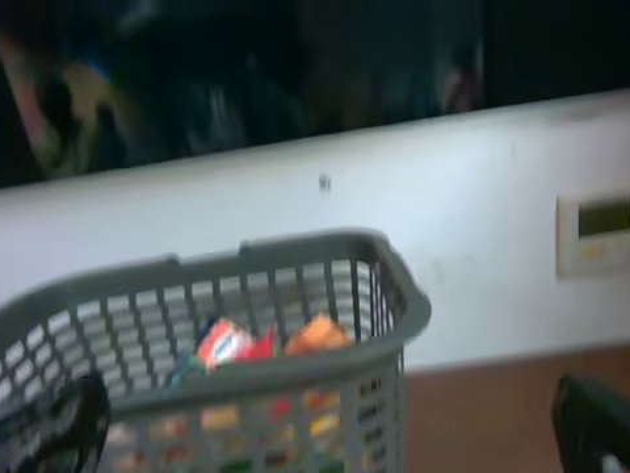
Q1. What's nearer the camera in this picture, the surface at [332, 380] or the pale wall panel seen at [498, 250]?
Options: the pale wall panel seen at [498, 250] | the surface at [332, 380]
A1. the surface at [332, 380]

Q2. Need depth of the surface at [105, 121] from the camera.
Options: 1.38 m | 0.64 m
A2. 0.64 m

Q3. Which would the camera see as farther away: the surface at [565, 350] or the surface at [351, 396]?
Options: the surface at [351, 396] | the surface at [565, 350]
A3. the surface at [565, 350]

